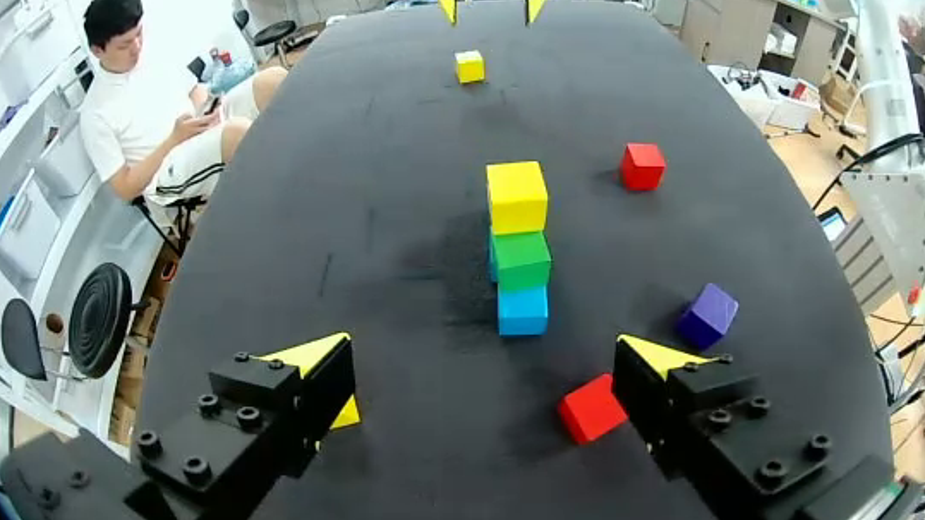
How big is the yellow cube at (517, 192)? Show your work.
True span ≈ 3.9 cm
Opposite edges: (515, 164), (520, 232)
Apparent span = √((520 - 515)² + (232 - 164)²) = 68 px
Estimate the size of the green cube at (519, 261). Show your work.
True span ≈ 3.1 cm
Opposite edges: (494, 264), (549, 259)
Apparent span = √((549 - 494)² + (264 - 259)²) = 55 px
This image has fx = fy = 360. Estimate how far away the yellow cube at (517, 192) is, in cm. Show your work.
Depth = focal length · true span / apparent span = 360 · 3.9 / 68 = 20.6 cm
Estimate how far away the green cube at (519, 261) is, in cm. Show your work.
Depth = focal length · true span / apparent span = 360 · 3.1 / 55 = 20.3 cm
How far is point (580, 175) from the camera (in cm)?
32.5
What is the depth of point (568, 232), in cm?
28.4
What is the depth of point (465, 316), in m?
0.242
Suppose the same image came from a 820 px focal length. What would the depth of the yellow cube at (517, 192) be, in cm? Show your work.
Depth = focal length · true span / apparent span = 820 · 3.9 / 68 = 47.0 cm
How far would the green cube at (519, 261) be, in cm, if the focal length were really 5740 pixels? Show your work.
Depth = focal length · true span / apparent span = 5740 · 3.1 / 55 = 323.5 cm
